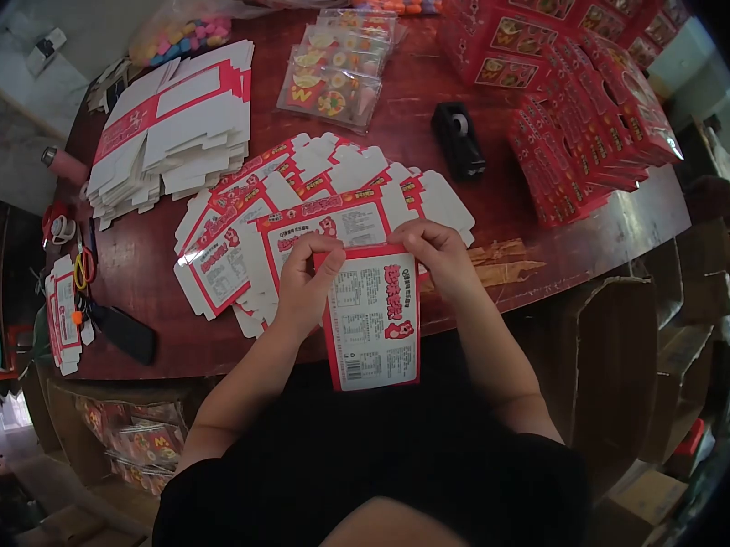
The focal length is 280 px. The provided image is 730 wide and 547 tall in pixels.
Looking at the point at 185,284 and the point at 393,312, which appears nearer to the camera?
the point at 393,312

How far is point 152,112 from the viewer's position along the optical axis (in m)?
0.428

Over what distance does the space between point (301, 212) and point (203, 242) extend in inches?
7.91

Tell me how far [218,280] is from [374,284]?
11.57 inches

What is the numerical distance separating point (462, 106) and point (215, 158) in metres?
0.478

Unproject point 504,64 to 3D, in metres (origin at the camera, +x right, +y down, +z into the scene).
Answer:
(0.332, -0.474, 0.452)

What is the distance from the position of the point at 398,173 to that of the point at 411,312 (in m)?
0.257

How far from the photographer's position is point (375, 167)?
1.530ft

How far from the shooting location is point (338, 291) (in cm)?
32.8

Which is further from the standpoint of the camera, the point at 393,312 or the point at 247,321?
the point at 247,321

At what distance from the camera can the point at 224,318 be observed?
1.478ft

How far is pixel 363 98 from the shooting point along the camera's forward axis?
1.555 ft

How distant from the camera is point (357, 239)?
0.443 m

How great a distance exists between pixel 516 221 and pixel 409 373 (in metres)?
0.360

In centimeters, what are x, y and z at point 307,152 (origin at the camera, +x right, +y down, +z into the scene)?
(-10.3, -22.2, 47.3)

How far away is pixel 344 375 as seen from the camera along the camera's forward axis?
0.359 m

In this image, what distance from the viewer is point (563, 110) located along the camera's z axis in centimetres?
30.4

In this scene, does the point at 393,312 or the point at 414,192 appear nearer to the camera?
the point at 393,312

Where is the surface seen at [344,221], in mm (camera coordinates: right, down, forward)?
(-32, -83, 443)

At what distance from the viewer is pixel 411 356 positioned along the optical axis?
0.365m

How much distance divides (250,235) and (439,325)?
0.352 metres
